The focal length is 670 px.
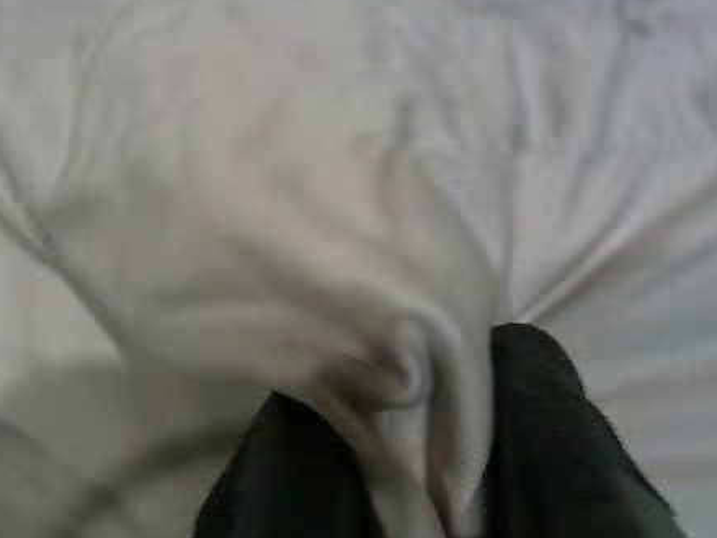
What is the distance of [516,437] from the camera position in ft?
0.210

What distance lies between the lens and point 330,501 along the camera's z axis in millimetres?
60

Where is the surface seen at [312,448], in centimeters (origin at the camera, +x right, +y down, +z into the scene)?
(-0.4, 1.8, 6.4)

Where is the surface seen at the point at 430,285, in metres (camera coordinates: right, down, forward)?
(0.008, 0.002, 0.072)

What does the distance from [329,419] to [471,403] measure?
14 mm

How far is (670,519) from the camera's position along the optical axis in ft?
0.196

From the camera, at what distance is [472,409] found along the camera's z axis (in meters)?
0.066

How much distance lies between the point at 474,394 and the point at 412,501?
1.2 cm

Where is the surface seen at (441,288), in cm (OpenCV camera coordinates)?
(0.9, 0.2, 7.3)

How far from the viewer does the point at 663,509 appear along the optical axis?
0.060 metres

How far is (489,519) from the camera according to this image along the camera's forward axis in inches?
2.50

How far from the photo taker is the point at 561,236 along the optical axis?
0.354 feet

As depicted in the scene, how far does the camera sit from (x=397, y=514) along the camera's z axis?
0.215 feet

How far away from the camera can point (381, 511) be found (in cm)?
6.5
